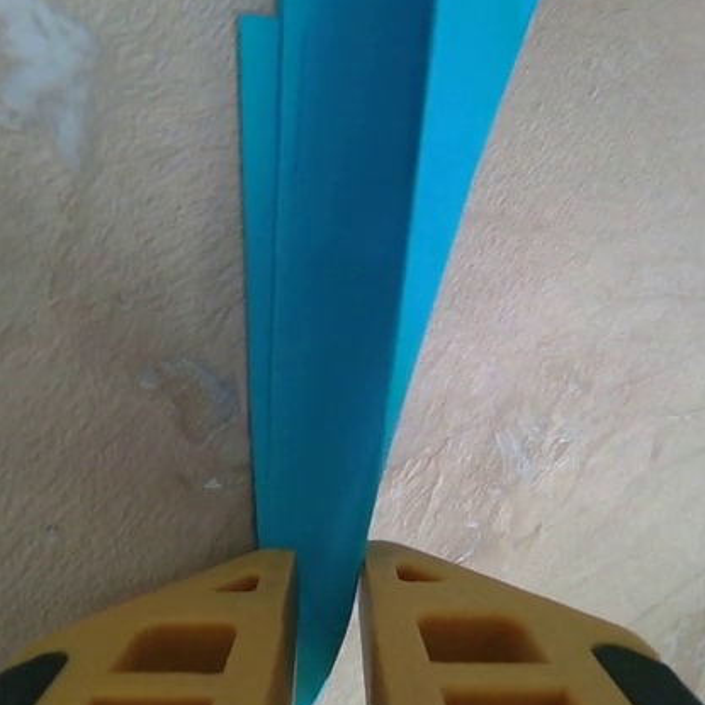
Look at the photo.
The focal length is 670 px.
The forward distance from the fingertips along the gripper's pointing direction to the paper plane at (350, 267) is 0.9 cm.
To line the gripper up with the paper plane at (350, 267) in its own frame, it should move 0.3 cm right and 4.2 cm up.
